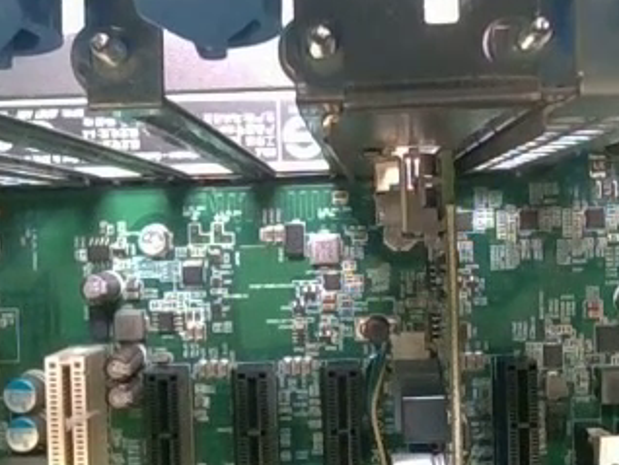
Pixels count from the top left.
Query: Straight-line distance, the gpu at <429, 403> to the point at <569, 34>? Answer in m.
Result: 0.064 metres
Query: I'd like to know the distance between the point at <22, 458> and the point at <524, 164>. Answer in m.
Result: 0.133 metres
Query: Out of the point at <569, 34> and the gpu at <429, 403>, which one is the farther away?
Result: the gpu at <429, 403>
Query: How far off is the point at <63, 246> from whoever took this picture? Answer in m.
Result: 0.186 metres
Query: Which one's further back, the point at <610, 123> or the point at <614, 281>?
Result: the point at <614, 281>
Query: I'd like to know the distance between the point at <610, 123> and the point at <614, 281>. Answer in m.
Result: 0.099 metres
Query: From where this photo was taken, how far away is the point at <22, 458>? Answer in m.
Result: 0.182 metres
